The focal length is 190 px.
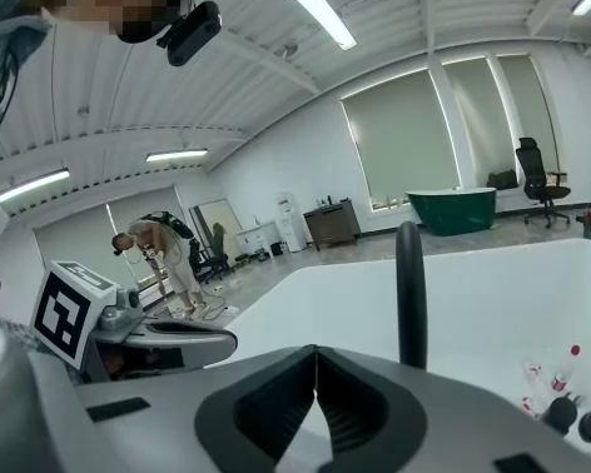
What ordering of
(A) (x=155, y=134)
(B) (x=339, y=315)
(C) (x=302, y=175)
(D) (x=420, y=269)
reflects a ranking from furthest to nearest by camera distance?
(C) (x=302, y=175)
(A) (x=155, y=134)
(B) (x=339, y=315)
(D) (x=420, y=269)

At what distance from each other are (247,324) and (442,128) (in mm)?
3722

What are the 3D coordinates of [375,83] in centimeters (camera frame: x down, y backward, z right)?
(-269.1, -262.8, 129.8)

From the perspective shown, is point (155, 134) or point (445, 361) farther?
point (155, 134)

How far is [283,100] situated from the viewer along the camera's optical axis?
324.4 cm

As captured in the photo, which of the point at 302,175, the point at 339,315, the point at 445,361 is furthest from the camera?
the point at 302,175

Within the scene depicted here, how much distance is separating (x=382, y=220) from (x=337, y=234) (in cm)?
90.3

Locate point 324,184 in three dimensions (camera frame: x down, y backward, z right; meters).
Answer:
(-1.040, -3.673, 0.573)

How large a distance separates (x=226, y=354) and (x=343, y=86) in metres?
4.05

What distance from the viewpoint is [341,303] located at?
900 mm

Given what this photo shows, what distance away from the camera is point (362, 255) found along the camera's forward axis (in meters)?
2.64

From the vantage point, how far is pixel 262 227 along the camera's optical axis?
4377 mm

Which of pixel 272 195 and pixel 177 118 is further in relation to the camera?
pixel 272 195

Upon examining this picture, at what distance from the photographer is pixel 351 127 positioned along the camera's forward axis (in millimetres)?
3142

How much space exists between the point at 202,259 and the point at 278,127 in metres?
3.64

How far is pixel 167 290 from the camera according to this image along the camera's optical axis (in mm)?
4000

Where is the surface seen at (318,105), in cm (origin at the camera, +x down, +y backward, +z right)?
(-251.0, -323.7, 39.5)

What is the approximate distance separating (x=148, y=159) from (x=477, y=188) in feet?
17.23

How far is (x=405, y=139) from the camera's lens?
273.9cm

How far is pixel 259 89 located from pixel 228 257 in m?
3.48

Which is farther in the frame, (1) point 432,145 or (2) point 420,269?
(1) point 432,145

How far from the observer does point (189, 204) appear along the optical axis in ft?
15.72

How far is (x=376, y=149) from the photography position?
305.1 cm
